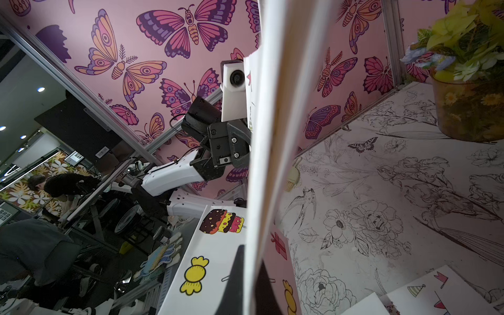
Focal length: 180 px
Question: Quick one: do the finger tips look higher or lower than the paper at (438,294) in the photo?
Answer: Higher

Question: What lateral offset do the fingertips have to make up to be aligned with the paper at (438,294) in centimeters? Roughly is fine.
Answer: Right by 33 cm

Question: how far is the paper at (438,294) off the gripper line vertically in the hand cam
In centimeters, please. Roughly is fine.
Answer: Down by 26 cm

